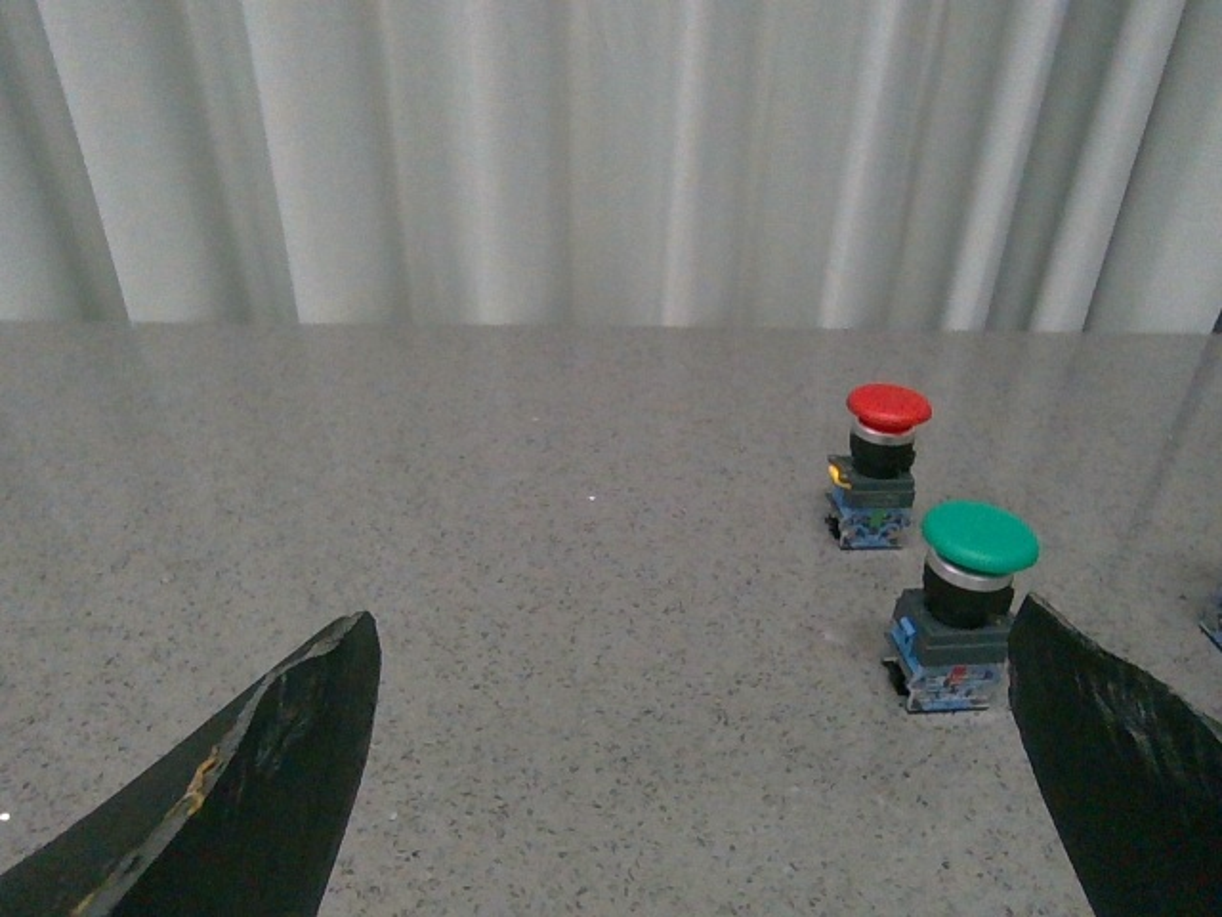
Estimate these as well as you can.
Would the smaller red-capped button at pixel (888, 409) be too wide to fit between fingers spread 3 inches apart? True or false?
false
which direction does the green button at pixel (978, 535) have to move sideways to be centered in the pic?
left
